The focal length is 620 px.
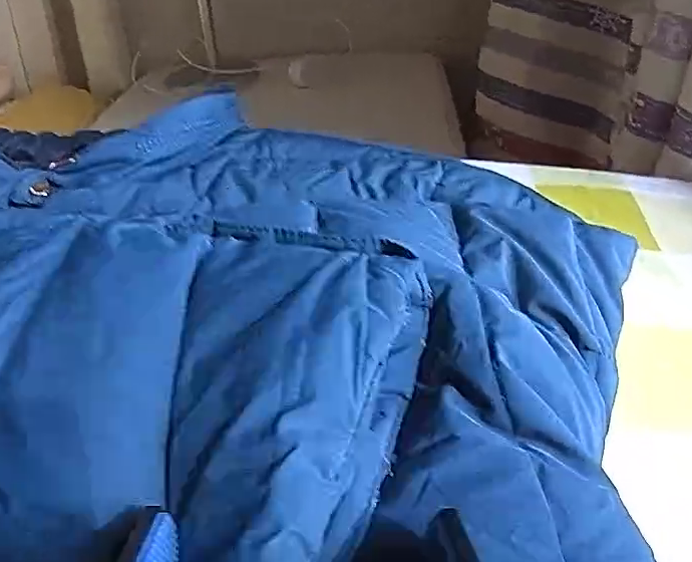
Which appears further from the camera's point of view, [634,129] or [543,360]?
[634,129]

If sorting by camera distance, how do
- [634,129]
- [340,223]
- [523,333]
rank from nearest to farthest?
[523,333], [340,223], [634,129]

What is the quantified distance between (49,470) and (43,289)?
2.55 inches

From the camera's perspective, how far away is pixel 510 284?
0.196 metres

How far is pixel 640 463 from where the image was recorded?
18.2 centimetres

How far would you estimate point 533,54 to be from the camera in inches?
26.33

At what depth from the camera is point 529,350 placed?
0.166m

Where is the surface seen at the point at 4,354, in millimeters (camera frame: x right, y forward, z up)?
(-86, 139, -16)

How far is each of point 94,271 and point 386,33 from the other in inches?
36.27

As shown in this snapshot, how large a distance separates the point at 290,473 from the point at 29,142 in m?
0.351

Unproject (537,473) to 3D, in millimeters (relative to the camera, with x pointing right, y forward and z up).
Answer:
(46, 139, -45)

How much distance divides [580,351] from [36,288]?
162mm

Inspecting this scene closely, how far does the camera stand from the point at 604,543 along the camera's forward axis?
0.395ft

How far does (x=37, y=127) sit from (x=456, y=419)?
91.7 centimetres

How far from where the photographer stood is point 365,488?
4.99 inches

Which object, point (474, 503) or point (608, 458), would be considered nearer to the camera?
point (474, 503)

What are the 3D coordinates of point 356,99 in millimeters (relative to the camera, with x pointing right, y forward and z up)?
(16, 819, 247)

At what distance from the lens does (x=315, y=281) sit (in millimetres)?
164

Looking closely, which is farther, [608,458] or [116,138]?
[116,138]

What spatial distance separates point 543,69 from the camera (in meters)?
0.671

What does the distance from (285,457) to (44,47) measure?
42.95 inches

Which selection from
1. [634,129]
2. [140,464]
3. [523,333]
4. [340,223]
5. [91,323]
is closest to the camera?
[140,464]

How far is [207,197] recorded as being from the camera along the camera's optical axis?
27.8 cm
